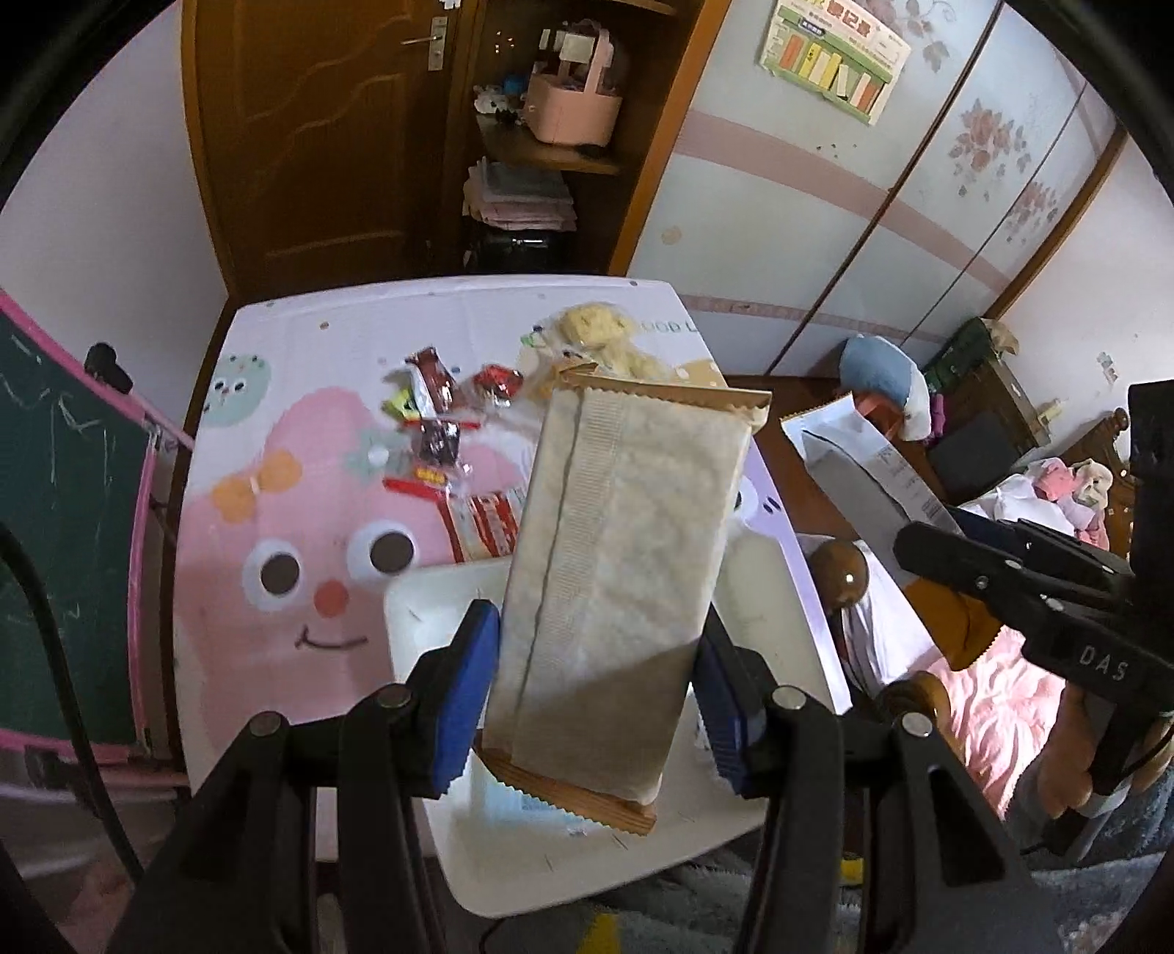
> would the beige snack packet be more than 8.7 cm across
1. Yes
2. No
2.
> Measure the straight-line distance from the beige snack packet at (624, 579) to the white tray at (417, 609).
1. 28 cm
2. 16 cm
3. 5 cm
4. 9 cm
1.
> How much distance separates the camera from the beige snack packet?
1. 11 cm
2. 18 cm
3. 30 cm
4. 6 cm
1.
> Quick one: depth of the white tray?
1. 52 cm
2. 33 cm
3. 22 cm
2.
